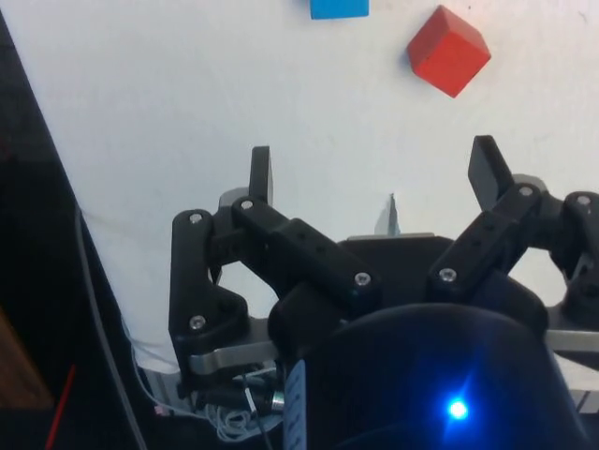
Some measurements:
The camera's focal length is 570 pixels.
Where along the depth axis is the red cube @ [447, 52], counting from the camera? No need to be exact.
50 cm
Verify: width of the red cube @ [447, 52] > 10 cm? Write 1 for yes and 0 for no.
0
